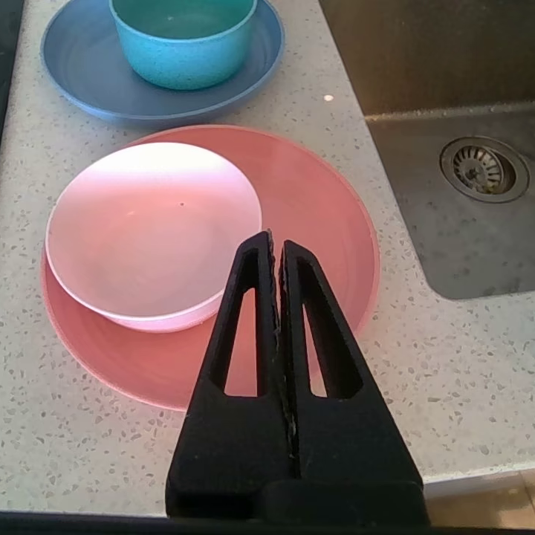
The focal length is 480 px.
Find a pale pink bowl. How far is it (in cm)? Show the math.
Position in the image: (157, 210)
Edge pixels: (104, 316), (195, 146)
Span in pixels = √((195 - 104)² + (316 - 146)²) = 193 px
Real span ≈ 12.1 cm
Distance from the camera = focal length · real span / span in pixels = 480 · 12.1 / 193 = 30.1 cm
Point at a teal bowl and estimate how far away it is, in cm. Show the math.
Position in the image: (194, 58)
Edge pixels: (121, 45), (250, 45)
Span in pixels = 250 - 121 = 129 px
Real span ≈ 10.2 cm
Distance from the camera = focal length · real span / span in pixels = 480 · 10.2 / 129 = 38.0 cm
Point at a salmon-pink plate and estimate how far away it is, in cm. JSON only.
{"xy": [148, 362], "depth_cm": 28.4}
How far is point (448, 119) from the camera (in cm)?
70.4
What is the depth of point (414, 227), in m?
0.605
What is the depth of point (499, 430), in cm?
27.4
